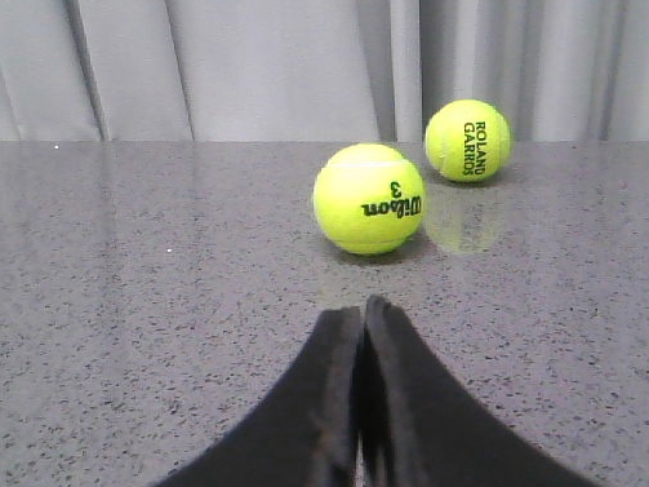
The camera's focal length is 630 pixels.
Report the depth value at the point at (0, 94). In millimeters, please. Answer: about 691 millimeters
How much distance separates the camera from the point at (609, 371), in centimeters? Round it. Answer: about 28 centimeters
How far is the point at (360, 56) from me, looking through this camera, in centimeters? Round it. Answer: about 62 centimeters
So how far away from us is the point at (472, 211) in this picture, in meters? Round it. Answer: about 0.46 meters
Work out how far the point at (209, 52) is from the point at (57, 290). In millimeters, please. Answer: about 344 millimeters
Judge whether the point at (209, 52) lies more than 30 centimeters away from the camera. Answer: yep
